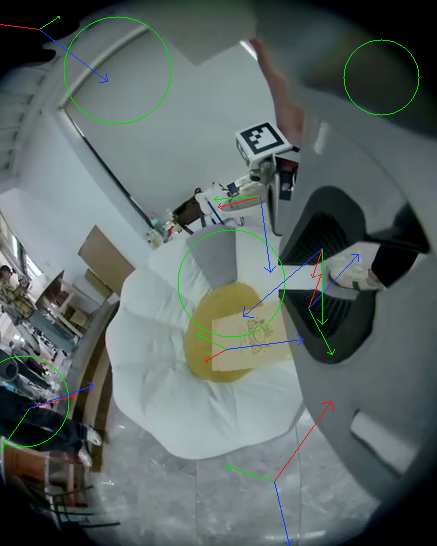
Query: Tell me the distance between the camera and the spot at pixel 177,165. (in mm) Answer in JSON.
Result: {"result_mm": 923}
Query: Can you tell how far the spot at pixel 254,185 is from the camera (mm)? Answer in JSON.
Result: {"result_mm": 837}
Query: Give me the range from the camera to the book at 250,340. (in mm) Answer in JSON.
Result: {"result_mm": 304}
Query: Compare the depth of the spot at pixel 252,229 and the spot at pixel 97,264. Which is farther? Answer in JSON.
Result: {"result": "spot at pixel 97,264"}
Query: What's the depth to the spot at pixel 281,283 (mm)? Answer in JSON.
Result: {"result_mm": 395}
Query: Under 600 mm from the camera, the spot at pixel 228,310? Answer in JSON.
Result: {"result": true}
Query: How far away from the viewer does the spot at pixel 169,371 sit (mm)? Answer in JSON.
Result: {"result_mm": 352}
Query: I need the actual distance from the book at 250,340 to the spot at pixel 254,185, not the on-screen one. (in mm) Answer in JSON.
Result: {"result_mm": 1009}
